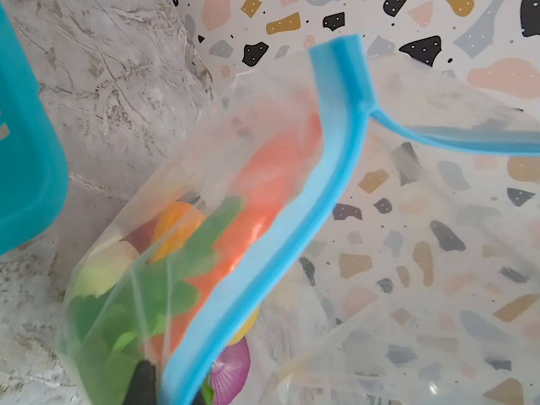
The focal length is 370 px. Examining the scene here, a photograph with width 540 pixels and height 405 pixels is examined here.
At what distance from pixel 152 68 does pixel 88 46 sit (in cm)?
9.2

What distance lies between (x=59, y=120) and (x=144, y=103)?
12.1cm

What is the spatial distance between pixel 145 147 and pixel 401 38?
36.5 cm

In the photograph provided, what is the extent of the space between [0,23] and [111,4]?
0.28 metres

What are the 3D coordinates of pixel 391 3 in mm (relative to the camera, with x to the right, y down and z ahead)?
(148, -239, 526)

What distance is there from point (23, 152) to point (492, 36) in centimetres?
54.2

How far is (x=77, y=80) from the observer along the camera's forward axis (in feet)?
1.04

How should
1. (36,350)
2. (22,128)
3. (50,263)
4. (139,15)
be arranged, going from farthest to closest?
(139,15), (50,263), (36,350), (22,128)

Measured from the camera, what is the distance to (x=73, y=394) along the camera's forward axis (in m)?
0.24

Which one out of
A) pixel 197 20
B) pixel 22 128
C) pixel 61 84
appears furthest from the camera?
pixel 197 20

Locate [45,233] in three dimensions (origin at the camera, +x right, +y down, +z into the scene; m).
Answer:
(-0.168, 0.024, 0.253)

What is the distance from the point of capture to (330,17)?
1.793 feet

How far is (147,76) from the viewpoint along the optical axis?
415mm

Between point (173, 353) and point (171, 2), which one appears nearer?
point (173, 353)

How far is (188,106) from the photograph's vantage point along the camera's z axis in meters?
0.47

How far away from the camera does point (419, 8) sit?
1.715 ft

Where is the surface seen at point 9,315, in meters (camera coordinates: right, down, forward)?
(-0.168, 0.071, 0.215)

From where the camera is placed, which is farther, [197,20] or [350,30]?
[197,20]

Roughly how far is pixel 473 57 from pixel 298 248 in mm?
532

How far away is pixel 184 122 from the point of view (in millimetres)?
453

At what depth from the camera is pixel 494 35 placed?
521 mm

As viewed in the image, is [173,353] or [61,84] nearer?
[173,353]

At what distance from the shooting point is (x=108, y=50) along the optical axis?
0.37m
